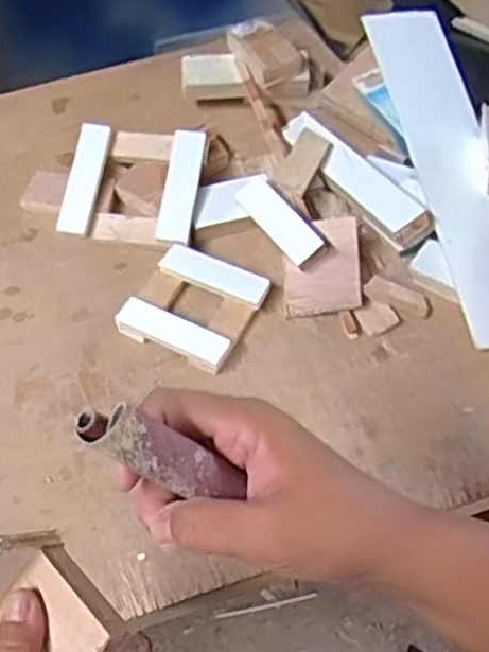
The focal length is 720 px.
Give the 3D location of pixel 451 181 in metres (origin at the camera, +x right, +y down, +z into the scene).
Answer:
(0.170, -0.117, 0.635)

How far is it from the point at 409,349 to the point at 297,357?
90 millimetres

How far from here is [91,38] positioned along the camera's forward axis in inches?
41.06

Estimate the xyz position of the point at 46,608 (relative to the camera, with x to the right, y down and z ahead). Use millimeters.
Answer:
(-86, 123, 297)

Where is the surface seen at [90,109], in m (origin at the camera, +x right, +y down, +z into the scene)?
(-0.150, -0.208, 0.715)

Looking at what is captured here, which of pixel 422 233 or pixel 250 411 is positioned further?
pixel 422 233

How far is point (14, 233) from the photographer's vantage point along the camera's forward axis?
0.627m

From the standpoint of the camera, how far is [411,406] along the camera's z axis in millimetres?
561

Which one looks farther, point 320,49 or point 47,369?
point 320,49

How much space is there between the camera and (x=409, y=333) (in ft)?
1.945

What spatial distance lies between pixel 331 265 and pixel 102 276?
0.189 m

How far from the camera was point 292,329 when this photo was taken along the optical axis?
59.1cm

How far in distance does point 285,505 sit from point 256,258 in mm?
375

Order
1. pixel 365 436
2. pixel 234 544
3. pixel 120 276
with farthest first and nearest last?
pixel 120 276 > pixel 365 436 > pixel 234 544

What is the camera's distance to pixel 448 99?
26.25 inches

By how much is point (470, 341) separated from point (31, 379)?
345 mm

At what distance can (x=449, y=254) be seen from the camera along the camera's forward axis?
0.609 metres

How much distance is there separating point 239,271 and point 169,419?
32.0cm

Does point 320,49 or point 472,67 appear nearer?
point 472,67

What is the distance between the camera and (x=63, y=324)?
580 millimetres

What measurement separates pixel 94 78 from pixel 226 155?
17.2cm

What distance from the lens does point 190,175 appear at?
62.7 cm

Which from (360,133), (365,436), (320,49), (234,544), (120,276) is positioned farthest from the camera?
(320,49)
